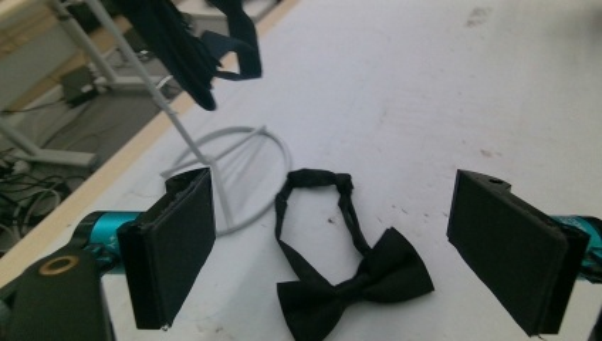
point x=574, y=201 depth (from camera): 22.2 cm
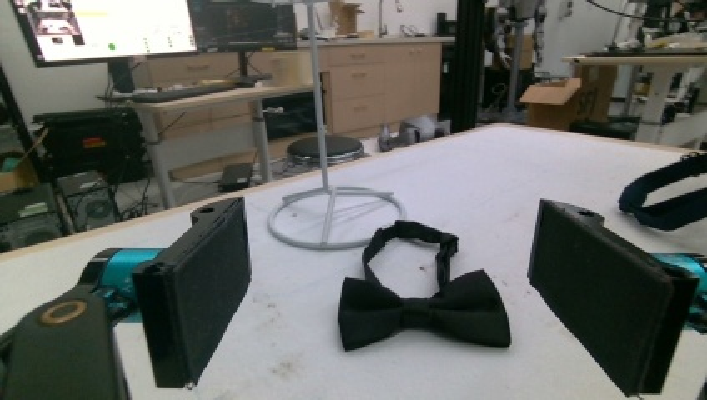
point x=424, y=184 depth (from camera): 44.1 cm
